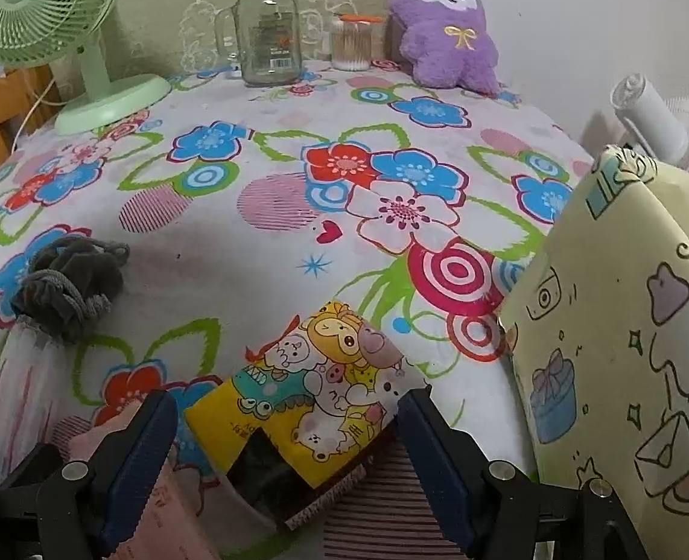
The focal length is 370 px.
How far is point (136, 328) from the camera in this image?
0.15m

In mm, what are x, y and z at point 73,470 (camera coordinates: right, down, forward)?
(-59, 43, 59)

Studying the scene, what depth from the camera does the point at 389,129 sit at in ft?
1.01

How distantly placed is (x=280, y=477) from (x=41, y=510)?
0.07m

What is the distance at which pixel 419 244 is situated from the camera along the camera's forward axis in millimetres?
202

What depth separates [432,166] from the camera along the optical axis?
0.26 metres

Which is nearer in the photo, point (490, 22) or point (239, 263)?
point (239, 263)

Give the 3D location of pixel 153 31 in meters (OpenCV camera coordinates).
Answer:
(-0.270, -0.388, 0.417)

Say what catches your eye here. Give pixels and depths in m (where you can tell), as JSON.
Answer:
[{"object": "glass mug jar", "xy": [266, 43]}, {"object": "yellow cartoon pouch", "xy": [320, 393], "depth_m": 0.112}, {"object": "purple plush toy", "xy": [450, 31], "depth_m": 0.373}, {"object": "scrunchie", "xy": [73, 285], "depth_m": 0.134}, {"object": "pale yellow gift bag", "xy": [652, 369]}, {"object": "white fan", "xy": [670, 128]}]

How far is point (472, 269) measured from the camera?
190 mm

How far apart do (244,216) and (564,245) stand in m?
0.17

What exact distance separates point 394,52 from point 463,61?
0.15 m

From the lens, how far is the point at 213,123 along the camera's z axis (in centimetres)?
31.8

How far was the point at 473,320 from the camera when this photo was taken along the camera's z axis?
167 millimetres

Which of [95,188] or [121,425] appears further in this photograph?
[95,188]

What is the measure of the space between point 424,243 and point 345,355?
10.3 centimetres

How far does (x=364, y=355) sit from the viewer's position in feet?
0.40
